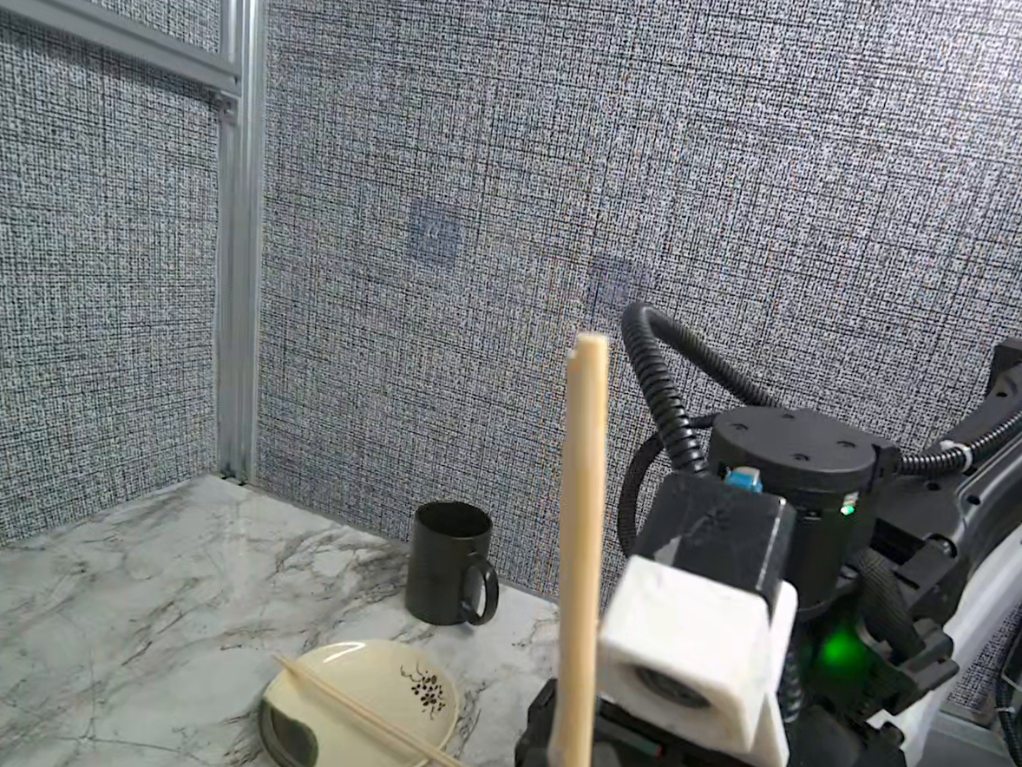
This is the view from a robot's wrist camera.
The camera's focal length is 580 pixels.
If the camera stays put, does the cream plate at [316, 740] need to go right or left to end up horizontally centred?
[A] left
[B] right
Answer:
B
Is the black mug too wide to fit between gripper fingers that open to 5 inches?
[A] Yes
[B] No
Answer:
B
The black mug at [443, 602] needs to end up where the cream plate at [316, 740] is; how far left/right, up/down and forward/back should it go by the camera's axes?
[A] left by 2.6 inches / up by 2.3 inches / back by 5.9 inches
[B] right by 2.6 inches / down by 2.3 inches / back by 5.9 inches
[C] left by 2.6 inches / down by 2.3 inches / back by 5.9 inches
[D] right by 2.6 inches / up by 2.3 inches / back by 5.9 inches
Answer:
C
